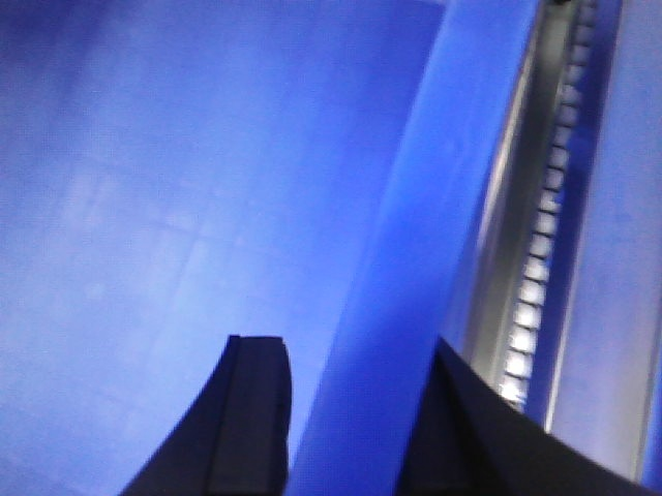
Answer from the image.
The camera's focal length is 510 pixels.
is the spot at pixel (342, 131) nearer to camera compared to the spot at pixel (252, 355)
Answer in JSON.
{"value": false}
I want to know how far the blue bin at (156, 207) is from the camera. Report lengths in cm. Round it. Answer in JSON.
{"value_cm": 27}
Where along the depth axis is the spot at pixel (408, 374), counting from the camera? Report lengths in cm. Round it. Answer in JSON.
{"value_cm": 9}
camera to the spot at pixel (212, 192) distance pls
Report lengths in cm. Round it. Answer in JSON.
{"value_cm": 27}
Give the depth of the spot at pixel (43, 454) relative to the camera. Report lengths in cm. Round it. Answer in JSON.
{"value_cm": 25}
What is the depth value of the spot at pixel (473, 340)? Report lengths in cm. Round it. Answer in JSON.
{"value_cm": 30}
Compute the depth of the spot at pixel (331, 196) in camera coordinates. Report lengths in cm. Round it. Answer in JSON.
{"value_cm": 26}
